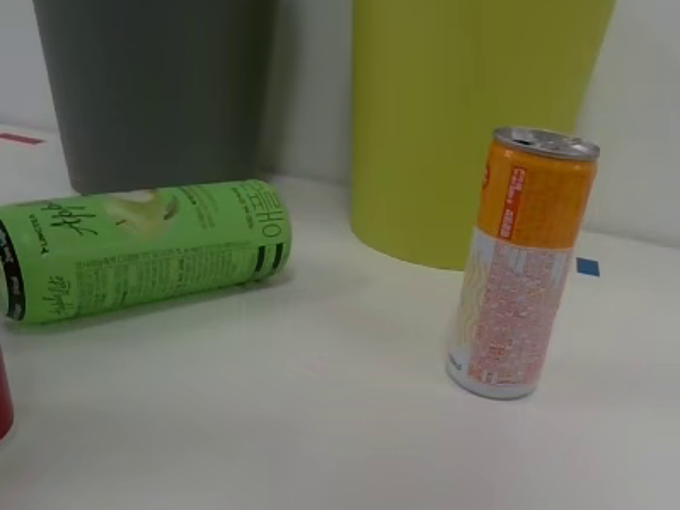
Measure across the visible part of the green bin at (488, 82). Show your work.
True span ≈ 17.1 cm
Edges: (352, 77), (581, 110)
Span in pixels = √((581 - 352)² + (110 - 77)²) = 231 px
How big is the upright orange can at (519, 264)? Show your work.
True span ≈ 13.9 cm
Edges: (490, 398), (549, 131)
Span in pixels = √((549 - 490)² + (398 - 131)²) = 273 px
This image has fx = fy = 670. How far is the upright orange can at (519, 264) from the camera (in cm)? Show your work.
Depth = focal length · true span / span in pixels = 670 · 13.9 / 273 = 34.1 cm
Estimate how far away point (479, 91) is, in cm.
43.9
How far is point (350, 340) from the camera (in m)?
0.397
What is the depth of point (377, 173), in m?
0.500
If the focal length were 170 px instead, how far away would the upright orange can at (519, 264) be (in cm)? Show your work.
Depth = focal length · true span / span in pixels = 170 · 13.9 / 273 = 8.7 cm
